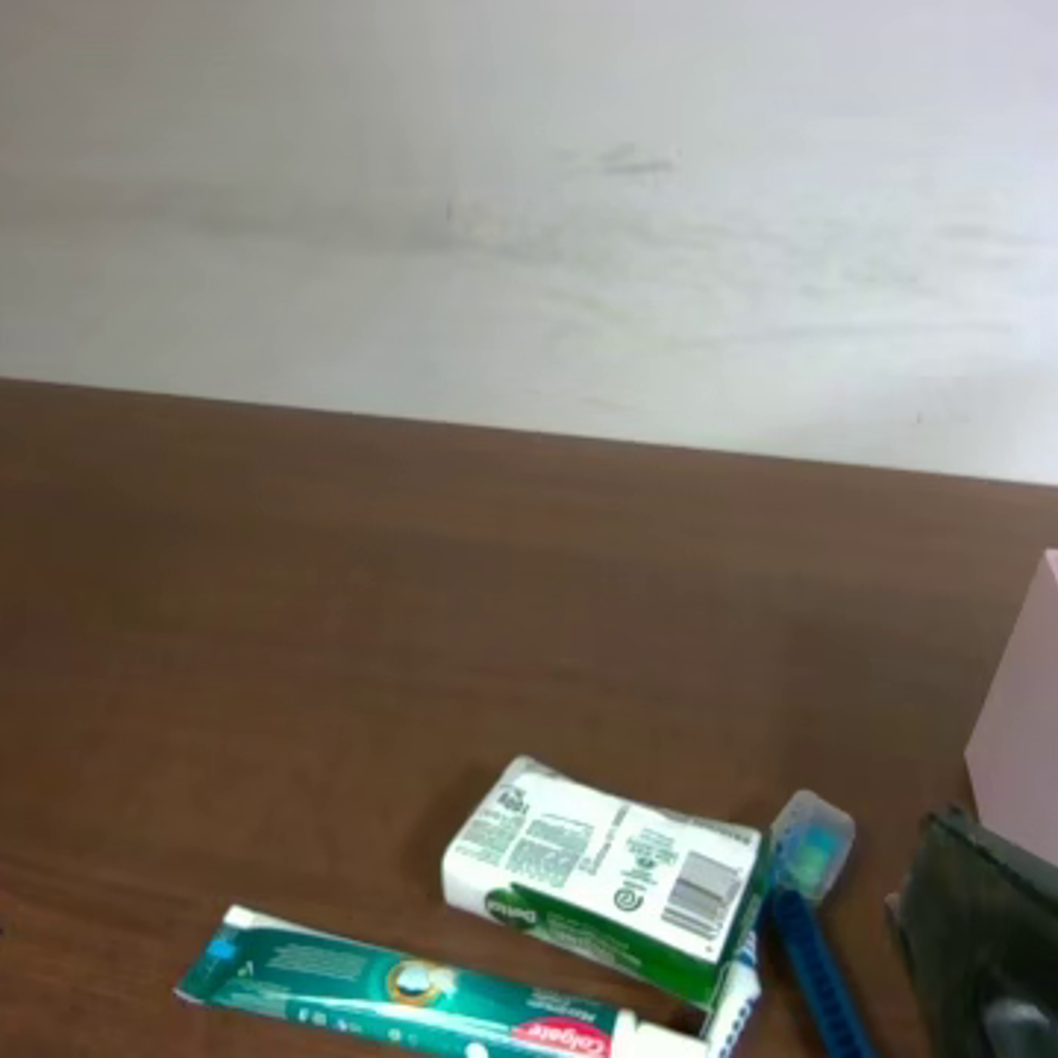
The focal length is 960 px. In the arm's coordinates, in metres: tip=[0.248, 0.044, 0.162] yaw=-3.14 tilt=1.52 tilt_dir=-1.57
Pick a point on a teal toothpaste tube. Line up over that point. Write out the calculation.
Teal toothpaste tube: pixel (280, 971)
Going straight down, the gripper lands: below the image
Offset right in the image ≈ -0.043 m
Offset up in the image ≈ 0.108 m
Image right, in the arm's axes = (cos(yaw), sin(yaw)) = (cos(-3.14), sin(-3.14)) = (-1.000, -0.002)
Image up, in the arm's axes = (-sin(yaw), cos(yaw)) = (0.002, -1.000)
Move = offset right × image right + offset up × image up = -0.043 × (-1.000, -0.002) + 0.108 × (0.002, -1.000) = (0.043, -0.108) m
Target = tip + move = (0.248, 0.044) + (0.043, -0.108) = (0.291, -0.064) m
Length of the move = √(0.043² + (-0.108)²) = 0.116 m
Lined up before the move (within 0.02 m)? 0.116 ≥ 0.02, so no
